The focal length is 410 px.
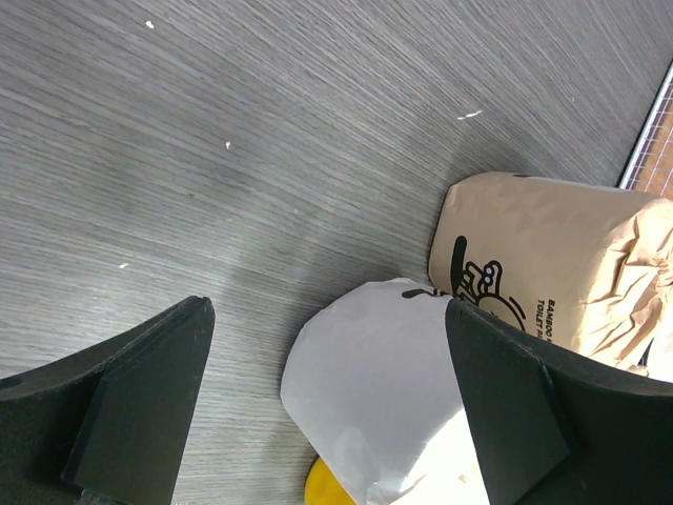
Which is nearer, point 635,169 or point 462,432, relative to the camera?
point 462,432

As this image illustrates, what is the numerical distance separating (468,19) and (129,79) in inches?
7.50

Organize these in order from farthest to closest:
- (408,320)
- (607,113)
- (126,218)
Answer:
1. (607,113)
2. (408,320)
3. (126,218)

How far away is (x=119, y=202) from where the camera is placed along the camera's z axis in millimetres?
176

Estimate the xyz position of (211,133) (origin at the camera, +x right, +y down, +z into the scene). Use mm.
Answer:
(-57, -55, 187)

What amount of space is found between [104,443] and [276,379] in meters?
0.173

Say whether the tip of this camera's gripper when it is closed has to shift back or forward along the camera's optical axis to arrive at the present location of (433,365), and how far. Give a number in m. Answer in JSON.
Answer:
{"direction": "forward", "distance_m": 0.033}

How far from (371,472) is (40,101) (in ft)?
0.635

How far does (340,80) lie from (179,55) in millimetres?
79

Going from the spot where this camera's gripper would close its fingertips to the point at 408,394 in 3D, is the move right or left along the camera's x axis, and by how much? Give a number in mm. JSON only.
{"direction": "right", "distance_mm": 34}

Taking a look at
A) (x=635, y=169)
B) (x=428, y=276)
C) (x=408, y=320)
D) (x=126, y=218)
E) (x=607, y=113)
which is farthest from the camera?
(x=635, y=169)

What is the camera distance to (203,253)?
0.201 m

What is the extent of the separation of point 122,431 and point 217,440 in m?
0.170

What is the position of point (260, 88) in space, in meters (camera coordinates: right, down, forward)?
(-0.036, -0.077, 0.192)

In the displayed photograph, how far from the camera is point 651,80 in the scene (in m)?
0.362

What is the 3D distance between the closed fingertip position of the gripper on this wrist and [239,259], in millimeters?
80

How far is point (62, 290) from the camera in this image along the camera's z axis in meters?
0.174

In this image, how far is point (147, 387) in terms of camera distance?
0.097 meters

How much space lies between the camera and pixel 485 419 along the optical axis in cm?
11.0

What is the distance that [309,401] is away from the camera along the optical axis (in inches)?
8.38

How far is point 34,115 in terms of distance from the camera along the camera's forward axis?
15.2cm

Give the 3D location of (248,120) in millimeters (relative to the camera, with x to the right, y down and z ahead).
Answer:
(-42, -63, 194)

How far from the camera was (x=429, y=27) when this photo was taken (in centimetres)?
22.9

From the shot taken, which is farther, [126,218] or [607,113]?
[607,113]

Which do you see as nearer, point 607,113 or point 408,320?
point 408,320

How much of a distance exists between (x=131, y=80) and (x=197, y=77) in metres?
0.026

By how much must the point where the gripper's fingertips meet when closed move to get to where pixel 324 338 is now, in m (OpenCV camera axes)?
(-0.004, 0.027, 0.075)
